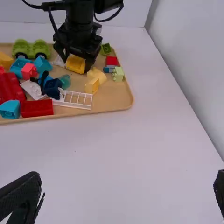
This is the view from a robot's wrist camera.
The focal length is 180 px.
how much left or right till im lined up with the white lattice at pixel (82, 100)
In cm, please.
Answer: 11.8 cm left
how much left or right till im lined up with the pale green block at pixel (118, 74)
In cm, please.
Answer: 2.8 cm left
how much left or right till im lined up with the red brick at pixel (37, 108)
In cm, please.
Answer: 19.9 cm left
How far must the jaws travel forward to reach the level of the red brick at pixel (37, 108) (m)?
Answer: 0.289 m
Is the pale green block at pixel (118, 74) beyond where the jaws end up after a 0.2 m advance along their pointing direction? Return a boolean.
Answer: true
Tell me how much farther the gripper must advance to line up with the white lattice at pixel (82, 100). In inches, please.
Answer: 14.1 in
